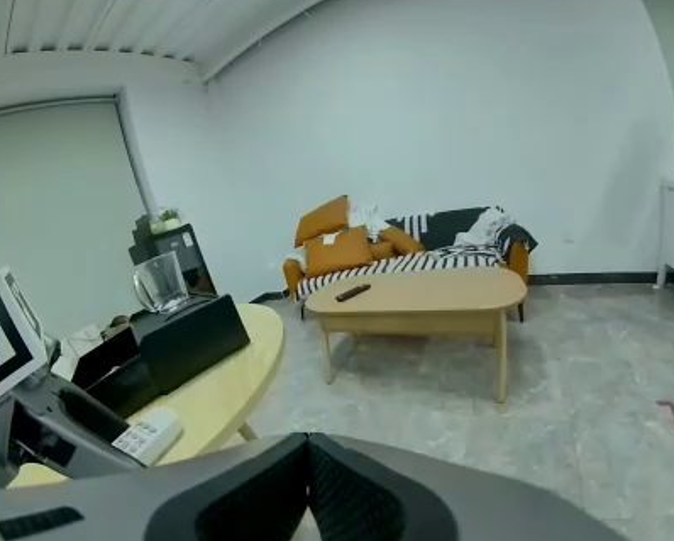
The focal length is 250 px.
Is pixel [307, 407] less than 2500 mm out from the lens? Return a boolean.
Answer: true
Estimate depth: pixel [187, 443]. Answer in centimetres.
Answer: 17.6 cm
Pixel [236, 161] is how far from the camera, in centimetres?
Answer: 269.6 cm
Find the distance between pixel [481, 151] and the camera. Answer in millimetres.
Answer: 1800 mm
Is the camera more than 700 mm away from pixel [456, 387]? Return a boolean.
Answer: true
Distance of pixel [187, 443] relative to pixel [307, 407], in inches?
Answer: 43.7 in
